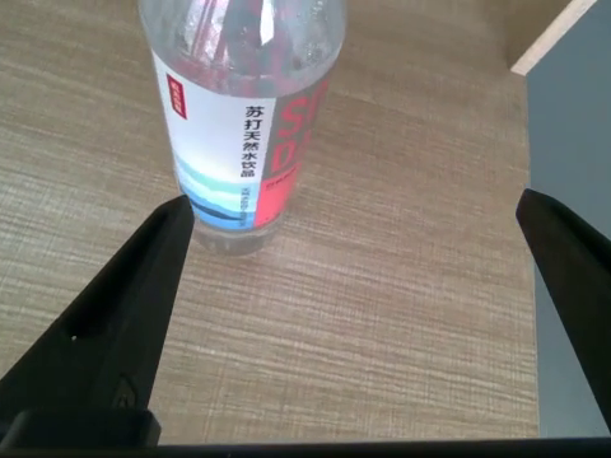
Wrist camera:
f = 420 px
[request] Taking depth into account, what's the distance between the bottle seen at [238, 121] and pixel [206, 218]? Use a full sentence.
[reply] distance from the bottle seen at [238, 121] to pixel [206, 218] is roughly 8.5 centimeters
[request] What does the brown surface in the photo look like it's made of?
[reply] Wood or wood-look laminate
[request] What's the depth to the bottle seen at [238, 121]? Use a full sentence.
[reply] The distance between the lens and the bottle seen at [238, 121] is 12.2 centimeters.
[request] Depth to pixel [227, 332], please. Use a full sentence.
[reply] In this image, the depth of pixel [227, 332] is roughly 23.6 centimeters.
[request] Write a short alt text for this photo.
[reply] Drink bottle on a tabletop, seen past black gripper fingers
[request] In terms of distance to the camera, which is greater: pixel [56, 256] or pixel [465, 124]? Use a full sentence.
[reply] Seen from the camera, of pixel [56, 256] and pixel [465, 124] the further one is pixel [465, 124].
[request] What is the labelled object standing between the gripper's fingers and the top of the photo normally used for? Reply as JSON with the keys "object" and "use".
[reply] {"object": "bottle", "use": "holding a drink"}
